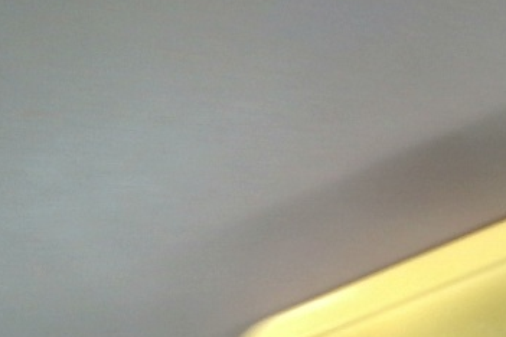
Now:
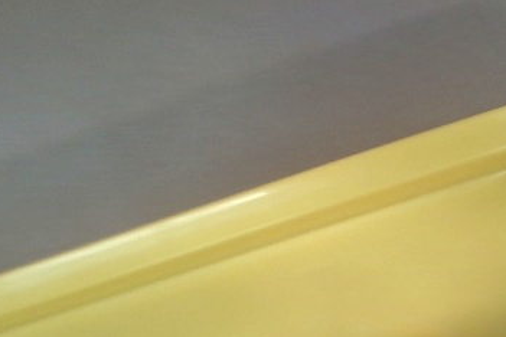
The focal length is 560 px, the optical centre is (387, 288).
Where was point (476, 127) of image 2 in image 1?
out of view
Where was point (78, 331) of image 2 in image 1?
[437, 307]
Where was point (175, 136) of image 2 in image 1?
out of view
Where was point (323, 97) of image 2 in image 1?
out of view
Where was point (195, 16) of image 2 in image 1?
out of view
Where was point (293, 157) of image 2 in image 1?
out of view
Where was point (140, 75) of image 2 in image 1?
out of view
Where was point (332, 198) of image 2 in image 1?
out of view
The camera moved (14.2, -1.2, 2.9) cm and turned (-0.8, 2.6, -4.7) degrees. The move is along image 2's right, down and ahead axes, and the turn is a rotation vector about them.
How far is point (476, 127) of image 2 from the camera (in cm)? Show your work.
In image 1: out of view, so can't triangulate
Estimated depth ≈ 19.1 cm
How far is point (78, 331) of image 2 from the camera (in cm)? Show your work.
In image 1: (437, 307)
Lens distortion: small
Without the rotation = (437, 307) rotated by (0.8, -2.6, 4.7) degrees = (410, 302)
Parallax in x = 410 - 78 = 332 px
Pixels from centre = 410 - 387 = 23 px
Depth = (focal length * move right - pixels from centre * move ahead) / parallax = (560 * 14.2 - 23 * 2.9) / 332 = (7952 - 66.7) / 332 = 7885.3 / 332 = 23.8 cm
